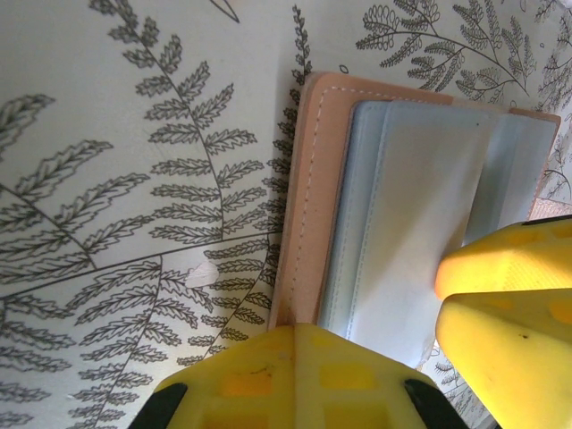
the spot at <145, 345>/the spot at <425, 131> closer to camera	spot at <145, 345>
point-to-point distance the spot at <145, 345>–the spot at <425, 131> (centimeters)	9
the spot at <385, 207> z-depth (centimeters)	10
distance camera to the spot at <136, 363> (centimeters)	7
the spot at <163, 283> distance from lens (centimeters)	7
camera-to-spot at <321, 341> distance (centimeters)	8
